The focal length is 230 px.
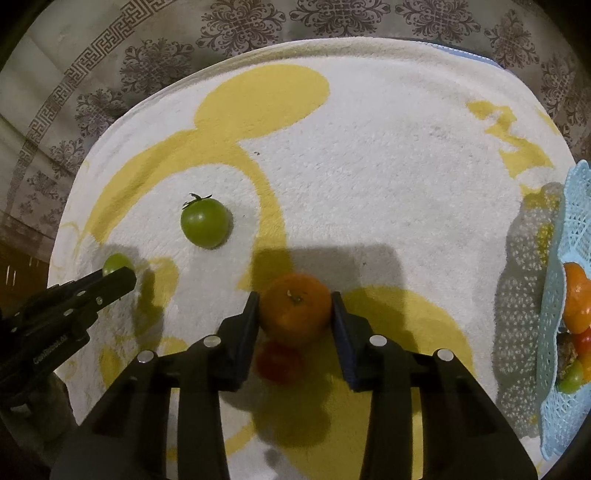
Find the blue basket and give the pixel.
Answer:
(565, 229)

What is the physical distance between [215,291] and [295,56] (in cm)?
27.7

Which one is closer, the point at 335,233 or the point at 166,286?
the point at 335,233

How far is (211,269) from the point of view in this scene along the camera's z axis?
15.4cm

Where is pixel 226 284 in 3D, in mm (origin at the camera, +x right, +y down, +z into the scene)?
(-46, 29, 149)

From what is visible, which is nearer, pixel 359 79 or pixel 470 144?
pixel 470 144

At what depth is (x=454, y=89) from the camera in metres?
0.137

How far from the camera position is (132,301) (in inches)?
6.49

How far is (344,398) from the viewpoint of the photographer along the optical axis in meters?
0.109

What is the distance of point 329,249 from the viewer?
137 millimetres

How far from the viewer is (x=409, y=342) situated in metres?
0.109

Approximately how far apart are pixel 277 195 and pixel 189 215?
62 millimetres

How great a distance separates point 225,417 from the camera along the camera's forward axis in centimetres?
12.0

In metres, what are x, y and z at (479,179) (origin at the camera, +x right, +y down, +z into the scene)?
(0.133, -0.045, 0.118)

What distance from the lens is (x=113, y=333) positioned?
0.525ft

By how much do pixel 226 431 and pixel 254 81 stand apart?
335mm

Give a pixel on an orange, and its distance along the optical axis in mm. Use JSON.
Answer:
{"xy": [294, 313], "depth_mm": 98}

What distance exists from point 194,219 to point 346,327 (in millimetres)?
111

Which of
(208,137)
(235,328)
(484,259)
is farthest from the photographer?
(208,137)
